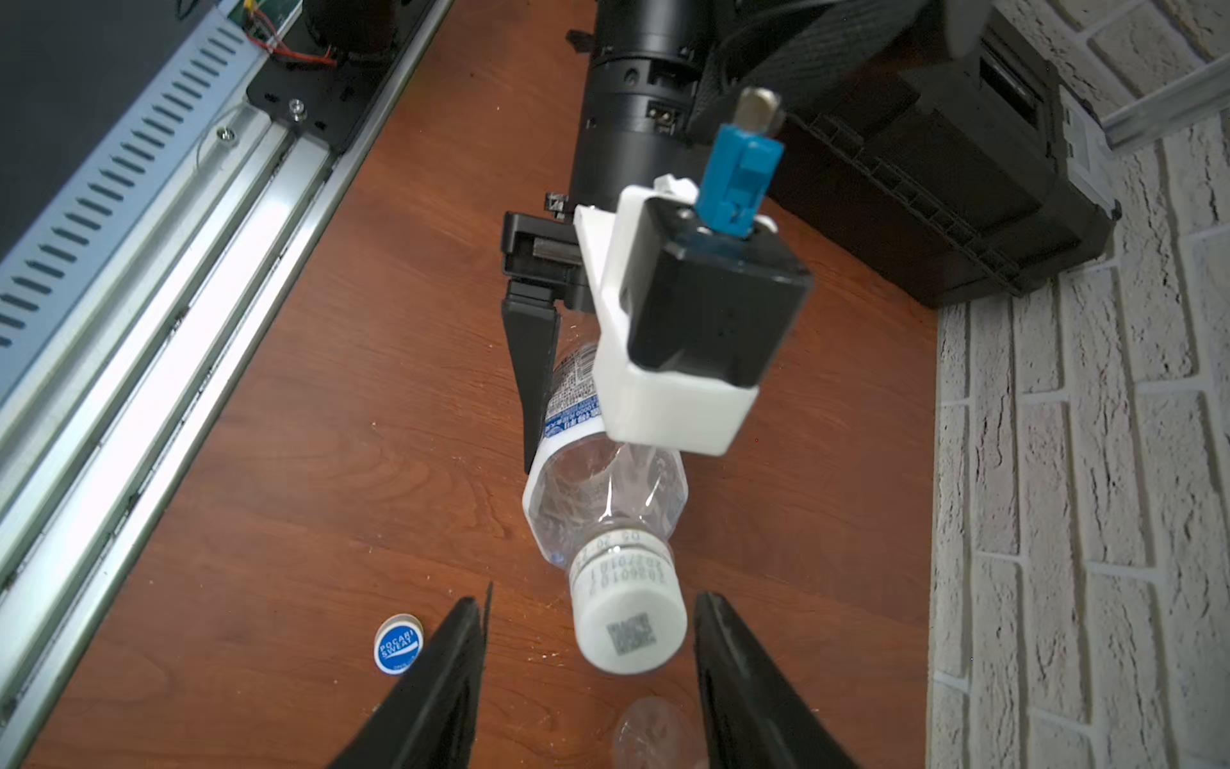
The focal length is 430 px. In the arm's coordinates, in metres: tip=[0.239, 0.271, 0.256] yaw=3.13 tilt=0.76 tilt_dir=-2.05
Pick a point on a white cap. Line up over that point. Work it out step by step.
White cap: at (630, 612)
Where the gripper would land: (580, 611)
Gap right in the image ≈ 0.011 m
Gap up in the image ≈ -0.001 m
Image right, in the arm's axes = (cos(yaw), sin(yaw)) = (cos(3.13), sin(3.13)) = (-1.000, 0.012)
Image up, in the arm's axes = (-sin(yaw), cos(yaw)) = (-0.012, -1.000)
Move = gap right * image right + gap up * image up = 0.011 * (-1.000, 0.012) + (-0.001) * (-0.012, -1.000) = (-0.011, 0.001) m
New position = tip + move = (0.239, 0.271) + (-0.011, 0.001) = (0.228, 0.272) m
Distance to move = sqrt((-0.011)^2 + 0.001^2) = 0.011 m
Lined up already (within 0.02 m)? 0.011 < 0.02, so yes
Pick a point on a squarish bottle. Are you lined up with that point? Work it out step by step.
Squarish bottle: at (591, 530)
Where the gripper would land: (580, 611)
Gap right in the image ≈ 0.009 m
Gap up in the image ≈ 0.015 m
Image right, in the arm's axes = (cos(yaw), sin(yaw)) = (cos(3.13), sin(3.13)) = (-1.000, 0.012)
Image up, in the arm's axes = (-sin(yaw), cos(yaw)) = (-0.012, -1.000)
Move = gap right * image right + gap up * image up = 0.009 * (-1.000, 0.012) + 0.015 * (-0.012, -1.000) = (-0.009, -0.015) m
New position = tip + move = (0.239, 0.271) + (-0.009, -0.015) = (0.230, 0.256) m
Distance to move = sqrt((-0.009)^2 + (-0.015)^2) = 0.017 m
Lined up (within 0.02 m)? 0.017 < 0.02, so yes
